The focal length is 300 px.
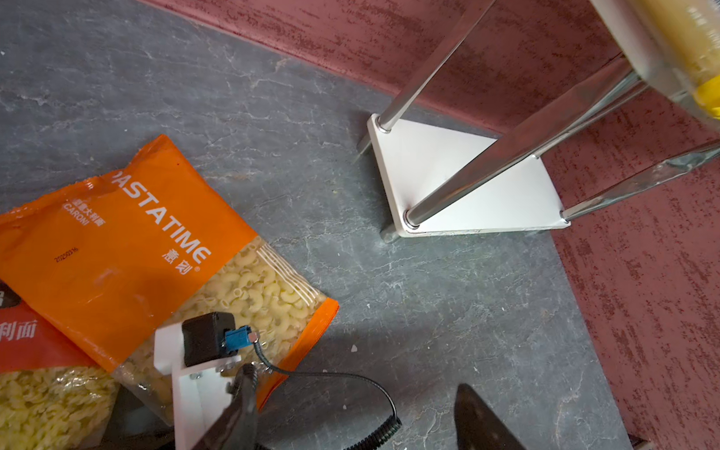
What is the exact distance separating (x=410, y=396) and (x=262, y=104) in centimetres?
45.5

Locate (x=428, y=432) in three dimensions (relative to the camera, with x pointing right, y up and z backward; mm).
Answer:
(90, -256, -389)

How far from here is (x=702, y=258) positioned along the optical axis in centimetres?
57.7

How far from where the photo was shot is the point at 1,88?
30.9 cm

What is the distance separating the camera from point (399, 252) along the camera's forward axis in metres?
0.487

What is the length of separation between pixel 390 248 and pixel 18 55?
50.0 cm

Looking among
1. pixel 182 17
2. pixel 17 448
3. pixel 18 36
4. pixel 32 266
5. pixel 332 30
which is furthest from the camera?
pixel 332 30

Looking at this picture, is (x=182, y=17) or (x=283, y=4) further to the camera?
(x=283, y=4)

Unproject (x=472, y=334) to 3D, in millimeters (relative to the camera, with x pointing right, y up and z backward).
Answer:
(188, -171, -496)

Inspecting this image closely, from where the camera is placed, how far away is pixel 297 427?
0.317m

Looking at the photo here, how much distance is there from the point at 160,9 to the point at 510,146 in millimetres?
520

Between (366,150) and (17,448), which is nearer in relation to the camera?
(17,448)

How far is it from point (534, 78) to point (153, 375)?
0.874 meters

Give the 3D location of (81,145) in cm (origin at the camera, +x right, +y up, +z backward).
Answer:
(-30.4, 8.1, -32.4)

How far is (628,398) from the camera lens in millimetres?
650

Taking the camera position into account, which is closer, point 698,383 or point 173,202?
point 173,202

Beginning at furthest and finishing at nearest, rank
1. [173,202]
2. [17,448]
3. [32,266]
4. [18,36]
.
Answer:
[18,36] → [173,202] → [32,266] → [17,448]

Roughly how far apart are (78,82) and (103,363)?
0.308 meters

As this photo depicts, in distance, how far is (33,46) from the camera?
34.1 centimetres

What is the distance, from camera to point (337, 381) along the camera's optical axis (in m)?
0.358

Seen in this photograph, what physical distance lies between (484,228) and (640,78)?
0.311 m

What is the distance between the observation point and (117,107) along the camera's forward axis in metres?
0.360

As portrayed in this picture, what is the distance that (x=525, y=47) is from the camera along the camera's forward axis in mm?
634
